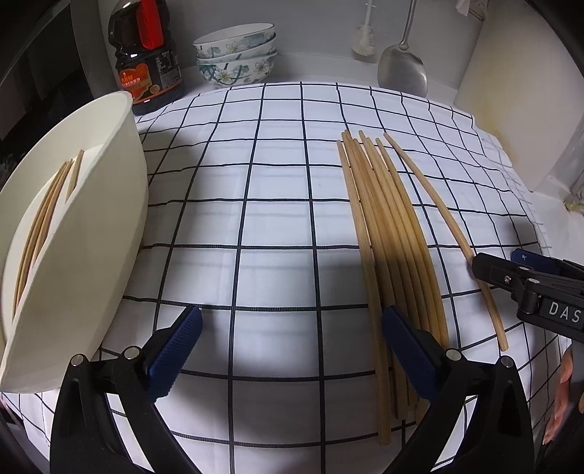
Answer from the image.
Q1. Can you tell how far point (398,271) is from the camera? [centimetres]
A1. 12.9 centimetres

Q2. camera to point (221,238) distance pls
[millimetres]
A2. 140 millimetres

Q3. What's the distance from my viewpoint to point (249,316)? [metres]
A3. 0.116 metres

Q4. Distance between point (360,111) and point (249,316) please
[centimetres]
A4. 25.1 centimetres

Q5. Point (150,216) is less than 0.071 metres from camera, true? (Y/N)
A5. N

